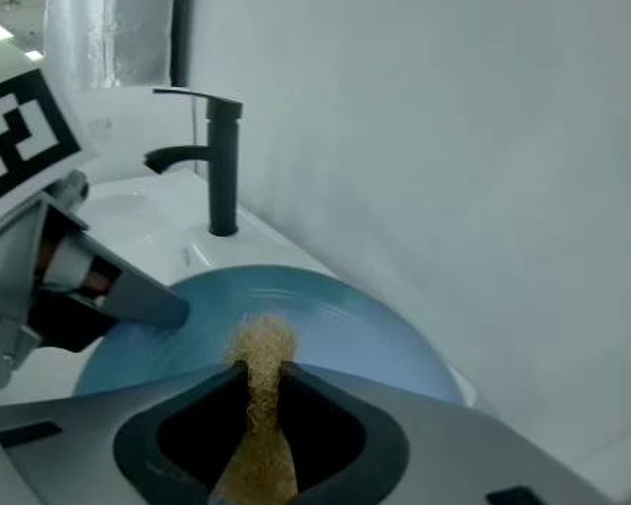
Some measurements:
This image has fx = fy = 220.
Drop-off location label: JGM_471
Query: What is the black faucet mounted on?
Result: The black faucet is mounted on the white sink.
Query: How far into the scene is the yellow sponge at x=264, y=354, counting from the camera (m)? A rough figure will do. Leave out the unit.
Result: 0.10
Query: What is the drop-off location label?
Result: The drop-off location label is JGM_471.
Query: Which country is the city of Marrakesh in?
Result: Morocco
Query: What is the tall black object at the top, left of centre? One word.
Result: Faucet
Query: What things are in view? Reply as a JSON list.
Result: ["faucet", "sink", "plate", "sponge", "robot grippers", "black and white marker", "wall"]
